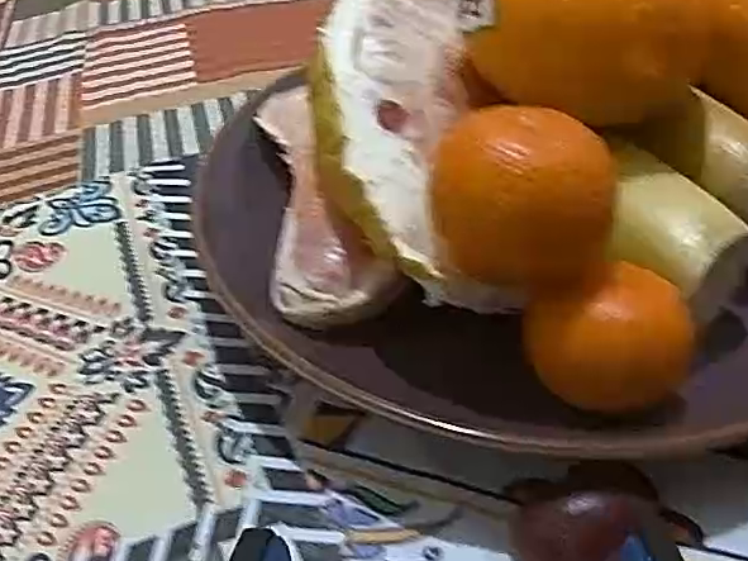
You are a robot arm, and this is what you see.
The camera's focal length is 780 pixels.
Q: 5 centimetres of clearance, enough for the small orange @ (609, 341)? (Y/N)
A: Y
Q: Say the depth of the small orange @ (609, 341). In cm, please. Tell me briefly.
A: About 14.4 centimetres.
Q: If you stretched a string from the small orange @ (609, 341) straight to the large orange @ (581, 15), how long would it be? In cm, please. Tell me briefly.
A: Close to 7.3 centimetres.
